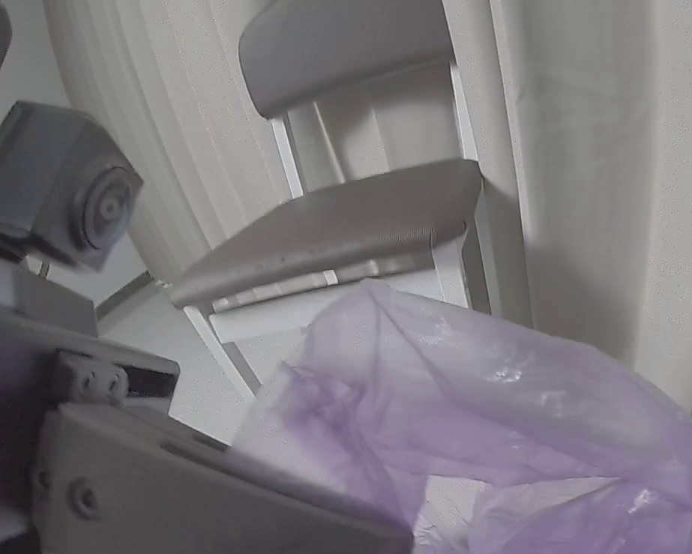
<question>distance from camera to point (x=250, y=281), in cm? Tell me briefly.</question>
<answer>The z-distance from the camera to point (x=250, y=281) is 44.1cm.</answer>
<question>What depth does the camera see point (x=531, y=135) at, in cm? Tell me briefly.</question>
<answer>Point (x=531, y=135) is at a depth of 38.6cm.</answer>
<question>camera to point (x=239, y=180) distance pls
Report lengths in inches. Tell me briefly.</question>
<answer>Point (x=239, y=180) is at a depth of 42.5in.</answer>
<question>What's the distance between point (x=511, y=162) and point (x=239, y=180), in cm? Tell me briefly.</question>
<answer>The distance of point (x=511, y=162) from point (x=239, y=180) is about 76.1cm.</answer>
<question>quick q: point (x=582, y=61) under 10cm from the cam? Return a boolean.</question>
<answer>False</answer>
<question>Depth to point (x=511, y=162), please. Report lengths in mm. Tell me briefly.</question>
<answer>The range from the camera to point (x=511, y=162) is 504mm.</answer>
